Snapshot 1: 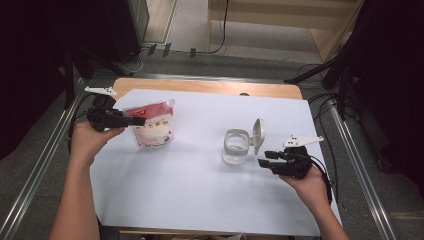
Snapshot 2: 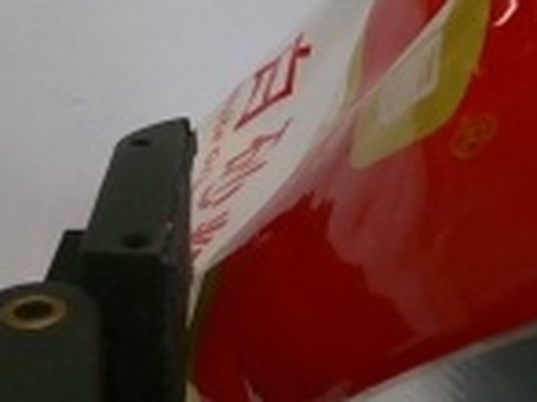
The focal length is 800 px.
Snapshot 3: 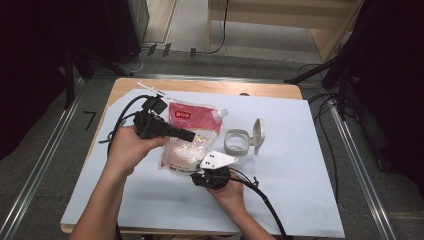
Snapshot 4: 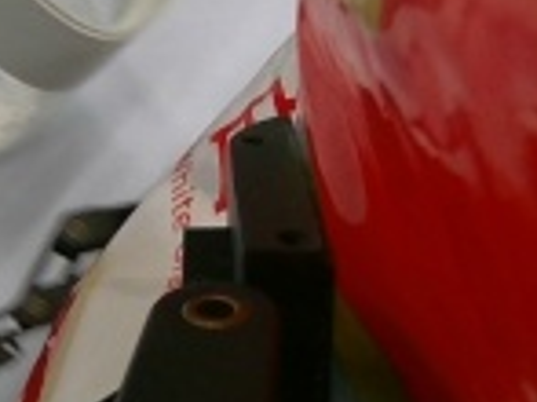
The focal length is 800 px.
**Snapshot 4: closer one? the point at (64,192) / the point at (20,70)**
The point at (20,70)

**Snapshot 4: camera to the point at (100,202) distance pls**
33.4 centimeters

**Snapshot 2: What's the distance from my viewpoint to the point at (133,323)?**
8.6 centimeters

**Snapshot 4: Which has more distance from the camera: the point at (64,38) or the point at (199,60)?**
The point at (199,60)

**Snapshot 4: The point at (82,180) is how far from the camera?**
33.2 centimeters

